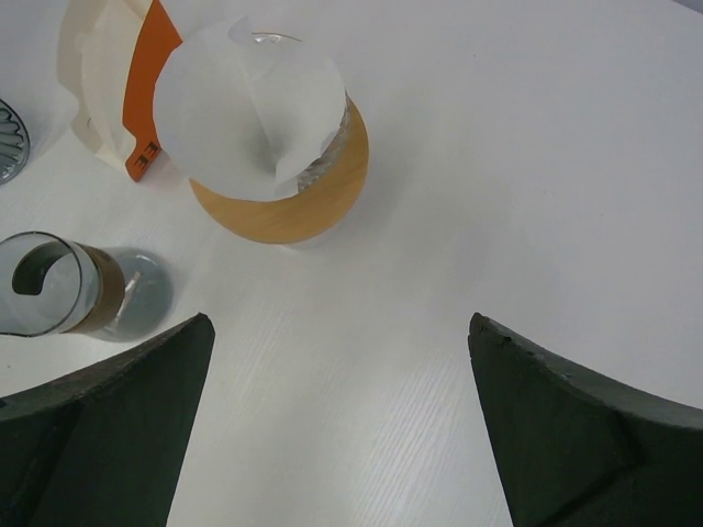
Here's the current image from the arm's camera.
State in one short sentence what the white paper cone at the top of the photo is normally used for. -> It is normally used to filter coffee grounds out of brewed coffee.
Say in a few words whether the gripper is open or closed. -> The gripper is open.
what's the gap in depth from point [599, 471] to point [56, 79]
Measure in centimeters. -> 37cm
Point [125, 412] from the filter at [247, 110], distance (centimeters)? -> 21cm
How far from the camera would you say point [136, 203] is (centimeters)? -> 42cm
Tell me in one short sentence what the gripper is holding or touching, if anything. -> The gripper is not holding anything.
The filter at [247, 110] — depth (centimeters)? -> 26cm
